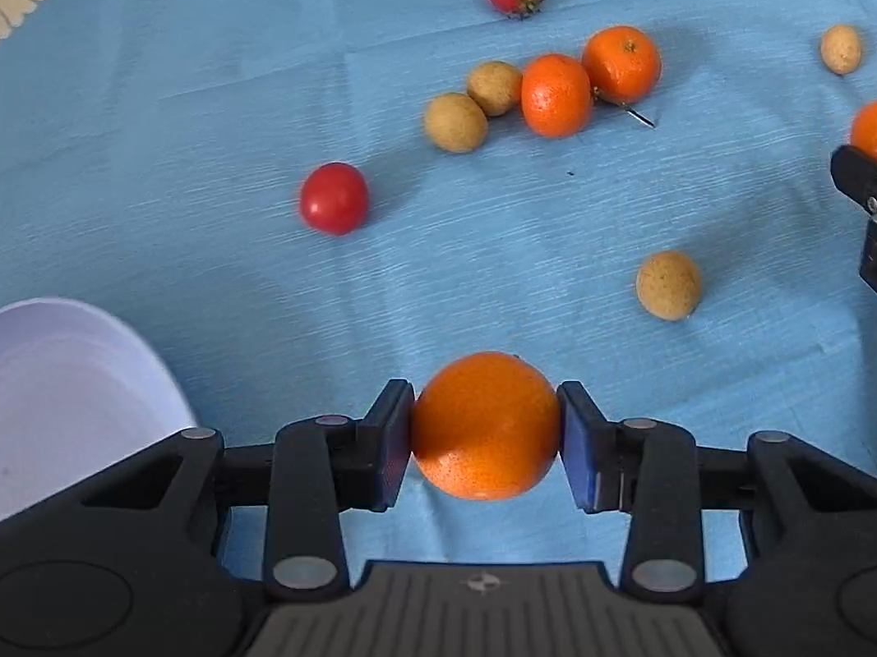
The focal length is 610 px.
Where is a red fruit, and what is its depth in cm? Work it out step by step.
Location: (334, 193)
Endpoints: (334, 163), (334, 235)
Size in pixels = 235 - 163 = 72 px
Actual size ≈ 3.1 cm
Depth = focal length * actual size / size in pixels = 610 * 3.1 / 72 = 26.3 cm
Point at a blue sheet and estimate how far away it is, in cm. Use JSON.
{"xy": [124, 152], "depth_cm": 28.1}
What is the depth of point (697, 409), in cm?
22.2
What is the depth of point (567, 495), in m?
0.211
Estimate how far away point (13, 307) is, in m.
0.217
